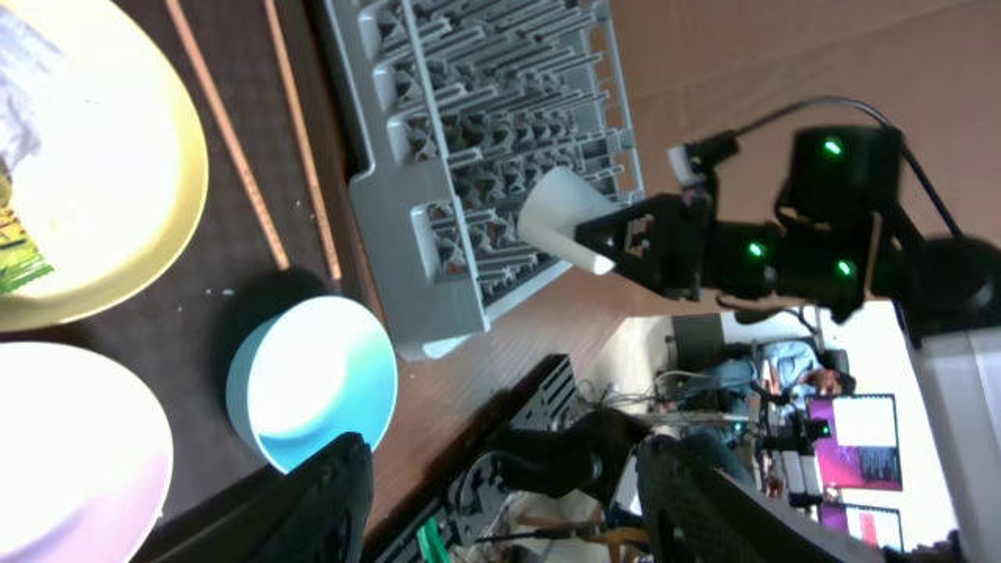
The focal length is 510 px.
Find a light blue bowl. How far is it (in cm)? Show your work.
Pixel: (310, 383)
Opposite edges: (228, 404), (395, 359)
Span in the image = √((395 − 228)² + (404 − 359)²) = 173 px
Real span ≈ 11.7 cm
Distance from the camera = focal length × real span / span in the image = 510 × 11.7 / 173 = 34.5 cm
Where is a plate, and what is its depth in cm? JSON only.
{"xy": [113, 185], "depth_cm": 27.8}
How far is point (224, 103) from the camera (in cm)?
33.7
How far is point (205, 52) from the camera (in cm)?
32.9
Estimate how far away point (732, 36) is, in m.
0.792
